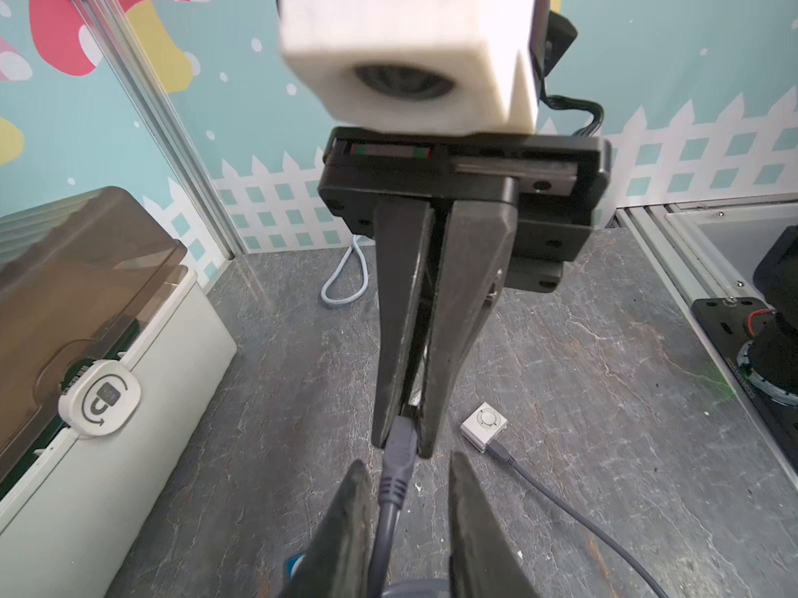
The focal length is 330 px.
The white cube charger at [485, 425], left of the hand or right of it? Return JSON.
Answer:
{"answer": "right"}
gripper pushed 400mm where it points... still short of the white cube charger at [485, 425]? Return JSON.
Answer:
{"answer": false}
